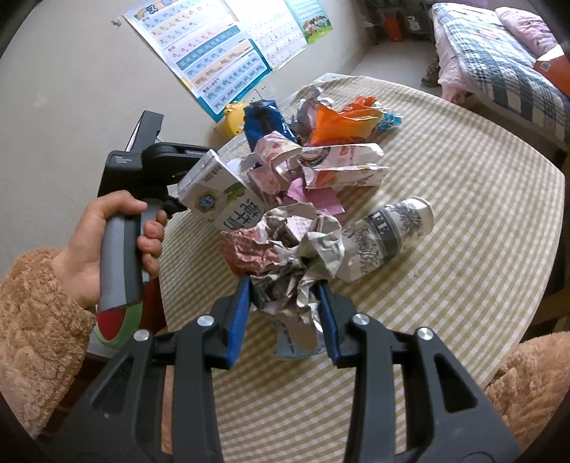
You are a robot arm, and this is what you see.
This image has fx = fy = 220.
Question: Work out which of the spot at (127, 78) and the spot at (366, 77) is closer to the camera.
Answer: spot at (366, 77)

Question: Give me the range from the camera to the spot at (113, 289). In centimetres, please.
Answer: 12.2

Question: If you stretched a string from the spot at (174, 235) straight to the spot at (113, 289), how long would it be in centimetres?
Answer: 24.2

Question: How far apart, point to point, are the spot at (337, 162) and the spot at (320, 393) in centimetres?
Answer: 21.3

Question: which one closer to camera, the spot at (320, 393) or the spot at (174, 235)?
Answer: spot at (320, 393)

